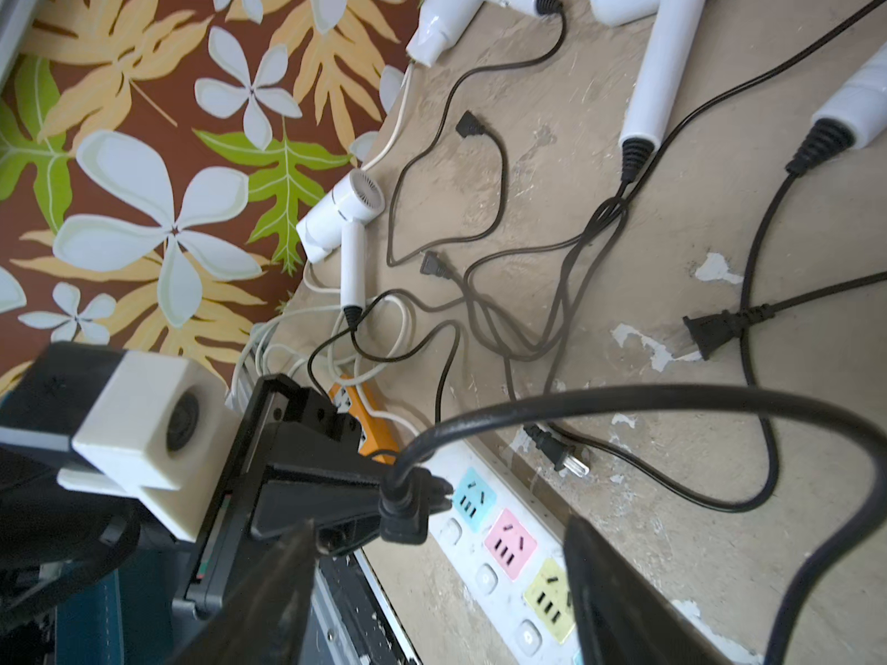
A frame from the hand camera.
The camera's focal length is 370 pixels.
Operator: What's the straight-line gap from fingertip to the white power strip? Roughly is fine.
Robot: 21 cm.
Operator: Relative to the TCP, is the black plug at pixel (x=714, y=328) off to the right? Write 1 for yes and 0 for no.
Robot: 1
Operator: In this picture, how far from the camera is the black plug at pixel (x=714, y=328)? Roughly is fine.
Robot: 24 cm.
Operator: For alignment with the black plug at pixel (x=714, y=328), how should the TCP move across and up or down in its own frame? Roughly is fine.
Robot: Right: 18 cm and down: 2 cm.
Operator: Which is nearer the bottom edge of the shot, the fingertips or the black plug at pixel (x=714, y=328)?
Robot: The fingertips.
